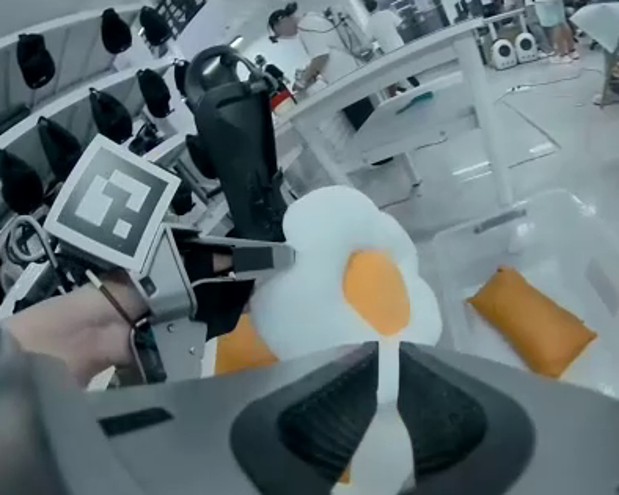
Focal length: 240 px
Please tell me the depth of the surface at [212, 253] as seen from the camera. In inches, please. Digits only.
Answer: 7.2
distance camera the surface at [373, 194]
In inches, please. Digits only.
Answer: 65.9
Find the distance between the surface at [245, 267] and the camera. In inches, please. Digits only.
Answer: 7.6
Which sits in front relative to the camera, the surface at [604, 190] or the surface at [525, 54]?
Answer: surface at [604, 190]
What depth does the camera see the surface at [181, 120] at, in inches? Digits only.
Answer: 65.0
